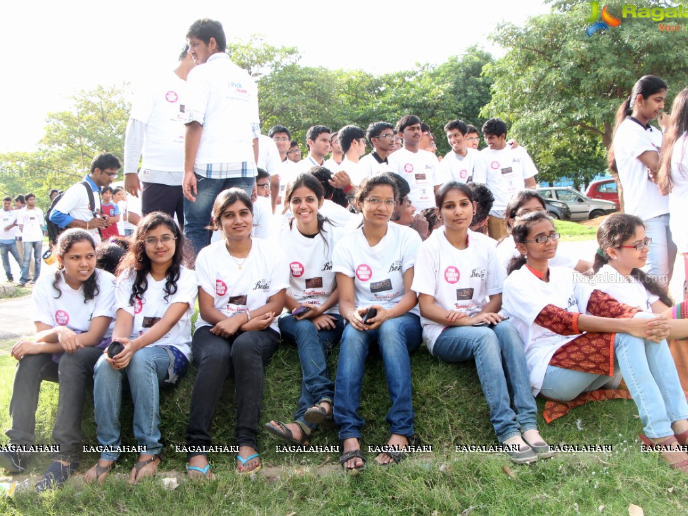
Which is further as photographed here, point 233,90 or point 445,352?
point 233,90

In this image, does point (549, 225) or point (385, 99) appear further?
point (385, 99)

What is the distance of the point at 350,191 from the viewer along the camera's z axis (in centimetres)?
605

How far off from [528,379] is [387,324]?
89cm

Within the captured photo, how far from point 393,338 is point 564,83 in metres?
15.8

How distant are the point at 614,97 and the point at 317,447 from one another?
54.7ft

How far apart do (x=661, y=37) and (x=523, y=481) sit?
1604 centimetres

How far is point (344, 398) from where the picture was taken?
10.5 feet

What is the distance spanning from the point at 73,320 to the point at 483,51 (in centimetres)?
2916

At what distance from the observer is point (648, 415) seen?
2882 mm

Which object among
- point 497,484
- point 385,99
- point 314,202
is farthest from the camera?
point 385,99

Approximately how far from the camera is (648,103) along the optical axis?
4.33 meters

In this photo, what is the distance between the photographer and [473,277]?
12.1ft

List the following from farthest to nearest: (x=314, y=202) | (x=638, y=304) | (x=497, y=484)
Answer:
(x=314, y=202)
(x=638, y=304)
(x=497, y=484)

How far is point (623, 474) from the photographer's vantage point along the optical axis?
2.84 meters

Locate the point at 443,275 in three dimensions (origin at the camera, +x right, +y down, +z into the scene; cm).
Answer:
(66, 11, 366)

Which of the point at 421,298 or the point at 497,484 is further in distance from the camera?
the point at 421,298

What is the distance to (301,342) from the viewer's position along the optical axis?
365 cm

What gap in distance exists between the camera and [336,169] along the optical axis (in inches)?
273

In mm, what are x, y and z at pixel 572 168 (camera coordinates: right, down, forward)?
(11788, -4607, 28678)

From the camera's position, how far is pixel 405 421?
3.17m

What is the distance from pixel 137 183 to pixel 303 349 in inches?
87.5

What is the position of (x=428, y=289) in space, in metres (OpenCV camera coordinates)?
(0.54, 0.20, 3.57)
